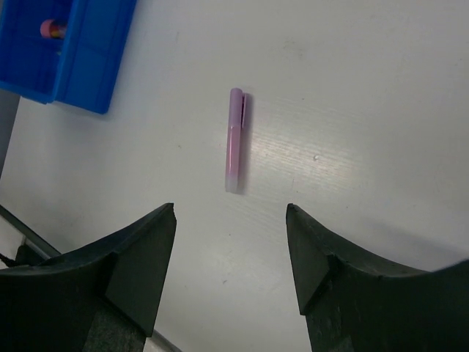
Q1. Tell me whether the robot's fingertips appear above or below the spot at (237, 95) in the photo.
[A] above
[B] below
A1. B

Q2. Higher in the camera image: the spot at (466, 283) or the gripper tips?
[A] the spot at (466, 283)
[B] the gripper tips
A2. B

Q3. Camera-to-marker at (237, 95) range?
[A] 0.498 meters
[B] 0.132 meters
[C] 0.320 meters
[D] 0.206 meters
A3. C

